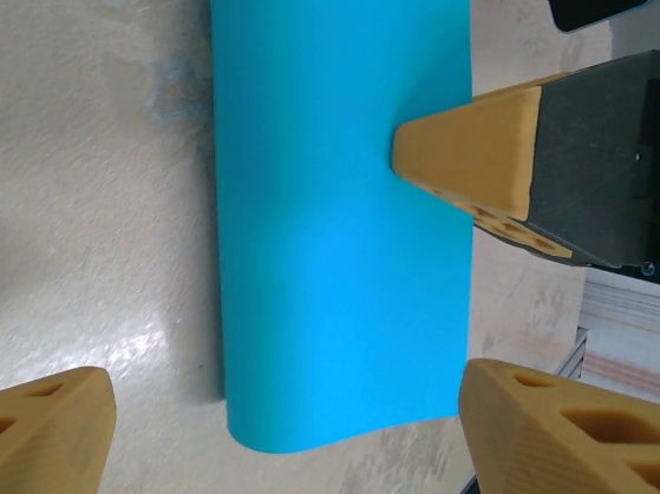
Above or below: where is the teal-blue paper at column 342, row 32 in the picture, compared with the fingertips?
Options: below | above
above
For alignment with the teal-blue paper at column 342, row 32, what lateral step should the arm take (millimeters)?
Right 16 millimeters.
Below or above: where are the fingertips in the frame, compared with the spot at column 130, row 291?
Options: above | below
below
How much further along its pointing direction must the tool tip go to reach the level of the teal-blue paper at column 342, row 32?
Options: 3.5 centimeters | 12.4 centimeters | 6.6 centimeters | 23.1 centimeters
6.6 centimeters
